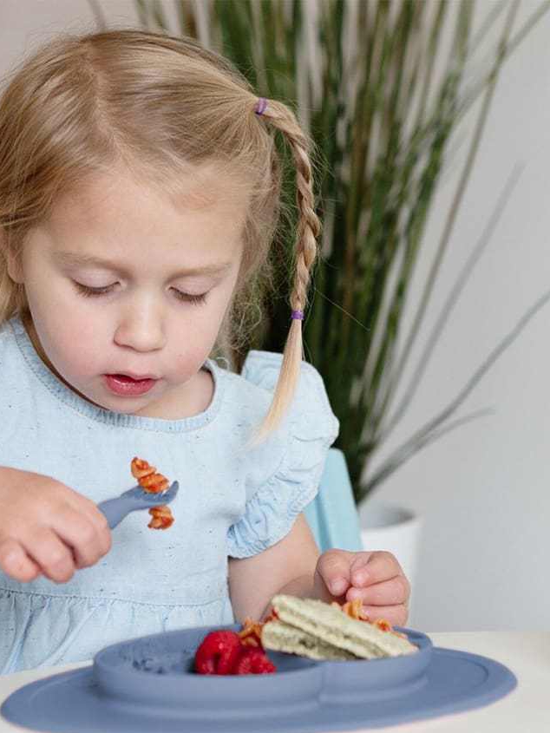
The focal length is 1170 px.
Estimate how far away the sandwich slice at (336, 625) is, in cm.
67.9
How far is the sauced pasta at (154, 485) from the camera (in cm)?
86.5
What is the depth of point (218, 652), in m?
0.698
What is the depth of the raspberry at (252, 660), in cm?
66.7
